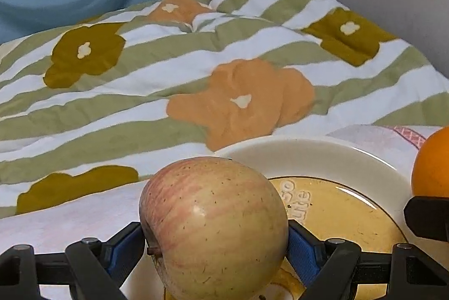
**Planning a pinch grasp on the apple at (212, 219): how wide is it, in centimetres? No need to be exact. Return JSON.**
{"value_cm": 6}

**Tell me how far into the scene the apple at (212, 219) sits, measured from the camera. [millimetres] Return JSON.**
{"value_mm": 110}

